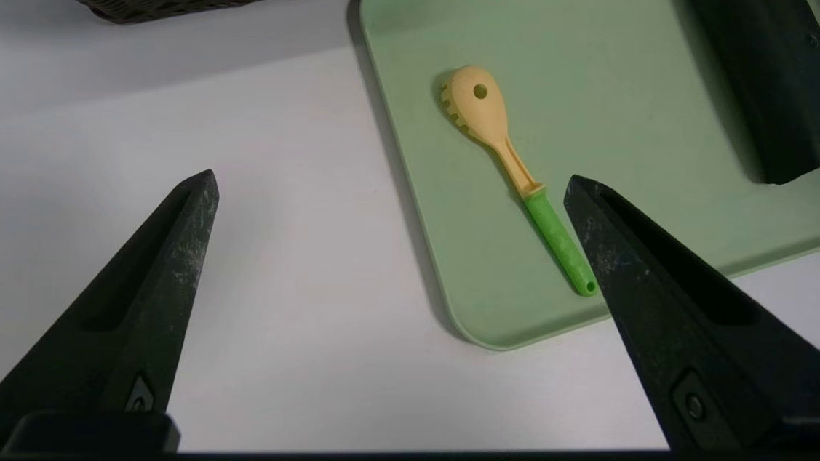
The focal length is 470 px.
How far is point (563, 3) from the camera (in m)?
0.354
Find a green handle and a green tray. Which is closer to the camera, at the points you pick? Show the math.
Green handle: pixel (566, 251), depth ≈ 30.4 cm
Green tray: pixel (566, 14), depth ≈ 35.2 cm
Depths: 30.4 < 35.2
Closer to the camera: green handle
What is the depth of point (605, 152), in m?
0.331
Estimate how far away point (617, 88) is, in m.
0.342
